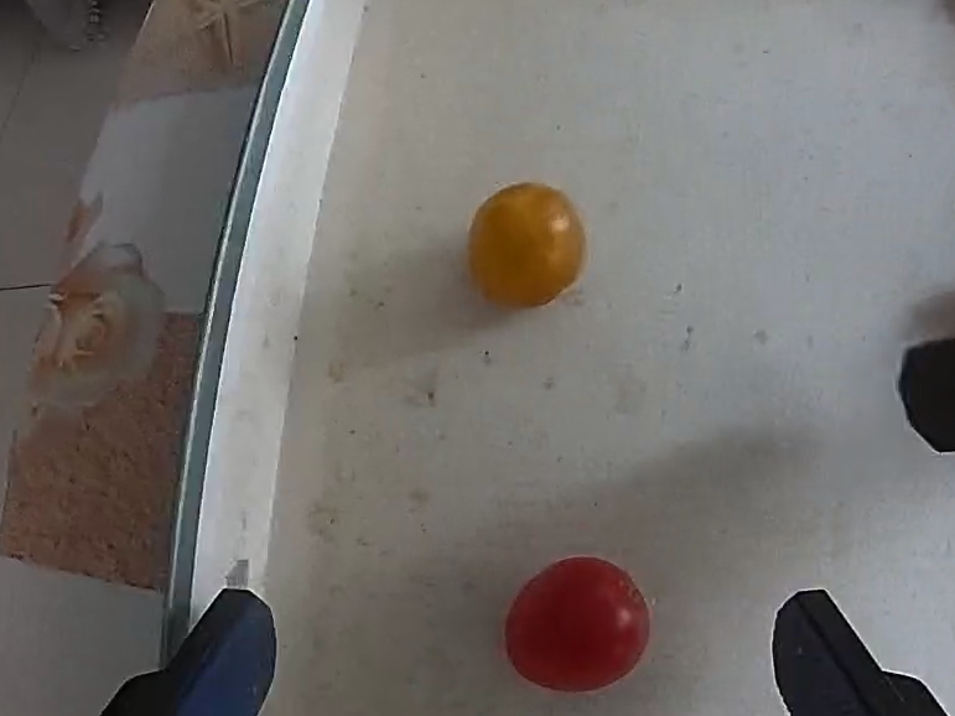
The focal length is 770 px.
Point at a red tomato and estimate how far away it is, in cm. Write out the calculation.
Pixel: (579, 623)
Endpoints: (504, 620), (649, 629)
Size in pixels = sqrt((649 - 504)^2 + (629 - 620)^2) = 145 px
Real size: about 2.3 cm
Distance = focal length * real size / size in pixels = 770 * 2.3 / 145 = 12.2 cm
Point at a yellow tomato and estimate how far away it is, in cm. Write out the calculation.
Pixel: (525, 243)
Endpoints: (527, 182), (527, 307)
Size in pixels = 307 - 182 = 125 px
Real size: about 2.3 cm
Distance = focal length * real size / size in pixels = 770 * 2.3 / 125 = 14.2 cm
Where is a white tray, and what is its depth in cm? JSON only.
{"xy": [318, 69], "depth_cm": 15.5}
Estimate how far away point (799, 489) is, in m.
0.136
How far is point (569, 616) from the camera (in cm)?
11.7
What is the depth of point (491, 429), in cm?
14.6
